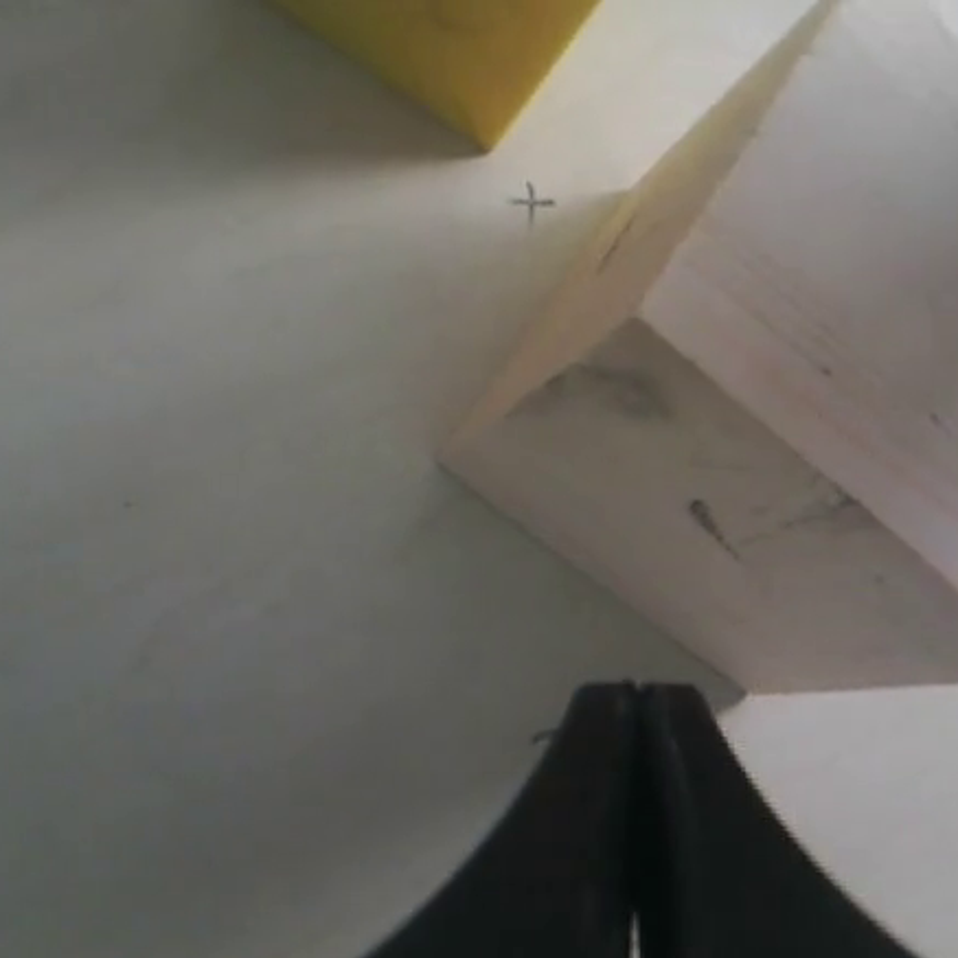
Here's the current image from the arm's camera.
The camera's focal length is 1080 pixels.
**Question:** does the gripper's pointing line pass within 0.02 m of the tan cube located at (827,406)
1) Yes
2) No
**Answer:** 2) No

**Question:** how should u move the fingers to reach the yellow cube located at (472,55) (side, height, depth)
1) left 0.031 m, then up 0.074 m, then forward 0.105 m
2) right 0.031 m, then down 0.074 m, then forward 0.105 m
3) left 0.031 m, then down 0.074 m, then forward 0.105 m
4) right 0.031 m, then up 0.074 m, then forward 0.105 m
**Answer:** 1) left 0.031 m, then up 0.074 m, then forward 0.105 m

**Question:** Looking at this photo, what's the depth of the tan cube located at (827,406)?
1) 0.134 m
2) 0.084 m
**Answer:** 1) 0.134 m

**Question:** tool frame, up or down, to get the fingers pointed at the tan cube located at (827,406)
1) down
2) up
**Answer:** 2) up

